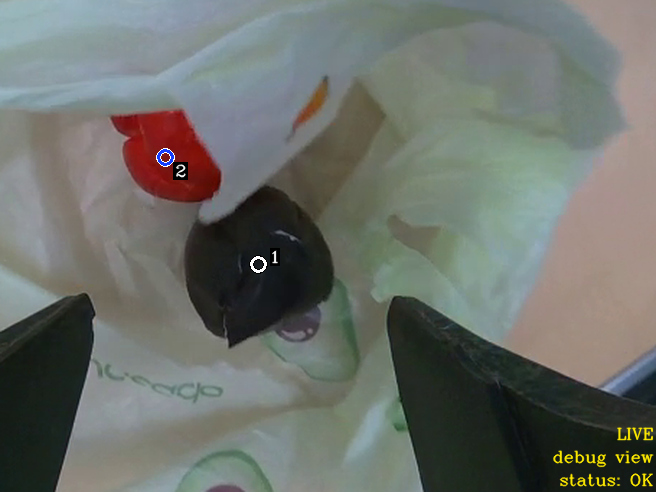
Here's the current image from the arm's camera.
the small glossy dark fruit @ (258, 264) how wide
Looks like 5 cm.
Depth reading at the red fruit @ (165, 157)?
Somewhere near 18 cm.
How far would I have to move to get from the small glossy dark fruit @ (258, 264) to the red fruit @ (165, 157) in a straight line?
About 5 cm apart.
